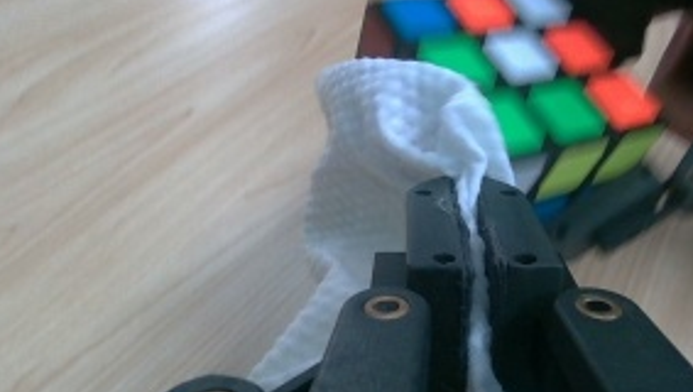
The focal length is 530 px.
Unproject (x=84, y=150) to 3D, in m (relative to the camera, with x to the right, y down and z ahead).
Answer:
(-0.114, -0.020, 0.249)

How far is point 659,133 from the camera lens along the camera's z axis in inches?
4.64

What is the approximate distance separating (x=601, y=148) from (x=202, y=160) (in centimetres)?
18.5

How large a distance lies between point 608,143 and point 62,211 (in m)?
0.207

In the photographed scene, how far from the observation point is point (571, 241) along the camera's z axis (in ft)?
0.421

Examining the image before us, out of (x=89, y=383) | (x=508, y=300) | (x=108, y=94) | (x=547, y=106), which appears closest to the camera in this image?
(x=508, y=300)

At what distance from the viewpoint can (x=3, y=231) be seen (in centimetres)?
21.9

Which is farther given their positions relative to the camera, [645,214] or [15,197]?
[15,197]

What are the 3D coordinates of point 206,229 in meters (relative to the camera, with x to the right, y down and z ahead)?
(-0.057, 0.014, 0.228)

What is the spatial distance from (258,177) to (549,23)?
0.152 m

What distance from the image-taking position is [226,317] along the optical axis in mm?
203

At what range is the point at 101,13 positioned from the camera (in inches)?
12.39

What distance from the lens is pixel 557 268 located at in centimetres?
7.1

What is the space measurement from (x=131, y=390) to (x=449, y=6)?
157 mm

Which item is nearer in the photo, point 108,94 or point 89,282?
point 89,282

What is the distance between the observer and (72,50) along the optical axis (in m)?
0.291

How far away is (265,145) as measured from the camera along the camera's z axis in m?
0.262
